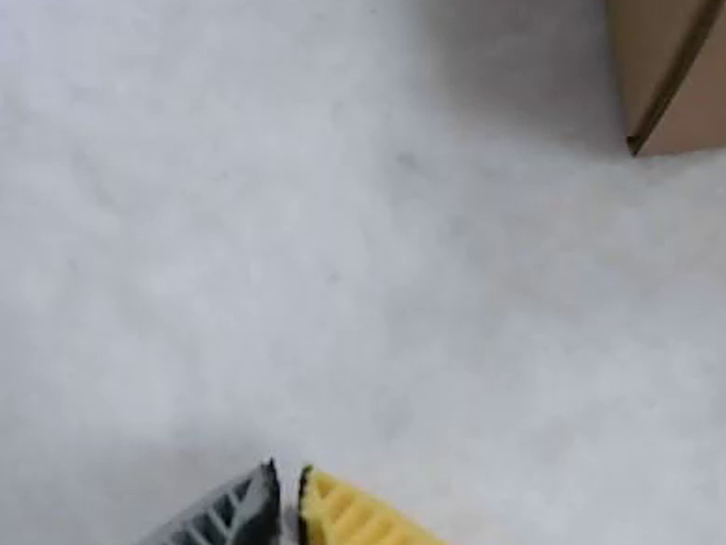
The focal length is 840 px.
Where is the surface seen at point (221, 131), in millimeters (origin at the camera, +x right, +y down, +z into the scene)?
(-28, -28, 171)

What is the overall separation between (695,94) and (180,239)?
0.095m

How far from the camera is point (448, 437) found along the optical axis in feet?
0.496

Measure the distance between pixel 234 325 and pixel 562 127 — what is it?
7.2cm

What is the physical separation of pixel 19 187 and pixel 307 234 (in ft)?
0.201

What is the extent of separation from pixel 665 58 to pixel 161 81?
0.317 feet

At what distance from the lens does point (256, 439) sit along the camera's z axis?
155mm

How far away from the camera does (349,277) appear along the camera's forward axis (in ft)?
0.526

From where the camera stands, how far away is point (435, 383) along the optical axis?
154 millimetres

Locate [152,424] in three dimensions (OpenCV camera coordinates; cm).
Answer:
(-4.0, 2.9, 15.8)

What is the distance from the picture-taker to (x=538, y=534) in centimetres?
14.5

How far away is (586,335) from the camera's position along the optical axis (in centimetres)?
15.3

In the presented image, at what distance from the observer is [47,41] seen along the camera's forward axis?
0.591ft

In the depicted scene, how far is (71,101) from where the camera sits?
17.6 centimetres

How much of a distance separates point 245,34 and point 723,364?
111 millimetres

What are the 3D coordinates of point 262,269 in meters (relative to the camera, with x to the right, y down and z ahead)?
(-0.020, -0.001, 0.163)

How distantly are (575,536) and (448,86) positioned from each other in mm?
87

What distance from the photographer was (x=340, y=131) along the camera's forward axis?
0.167 metres
